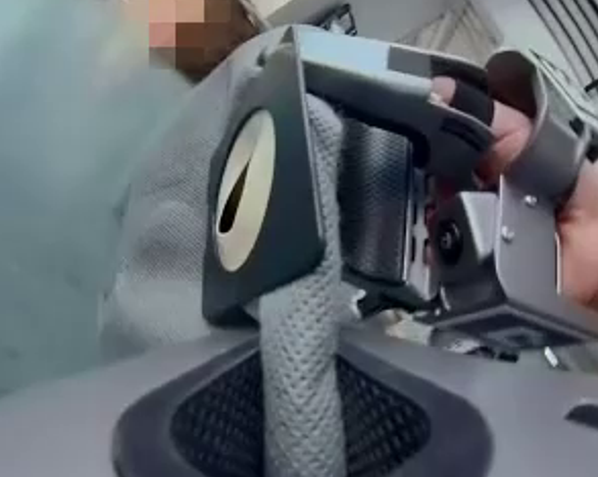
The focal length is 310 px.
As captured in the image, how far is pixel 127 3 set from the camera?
1.177 m

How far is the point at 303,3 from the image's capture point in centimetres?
171.6

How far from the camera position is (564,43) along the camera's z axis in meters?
2.106

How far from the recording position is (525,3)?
2.047 meters

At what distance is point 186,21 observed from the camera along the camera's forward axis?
117.4 cm

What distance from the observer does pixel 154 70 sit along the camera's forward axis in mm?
1246

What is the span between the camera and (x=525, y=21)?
2.109 m

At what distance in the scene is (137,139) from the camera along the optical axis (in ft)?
3.373

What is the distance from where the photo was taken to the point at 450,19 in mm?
2932

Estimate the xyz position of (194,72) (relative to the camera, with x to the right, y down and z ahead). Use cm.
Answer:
(-62.5, -97.4, 160.6)
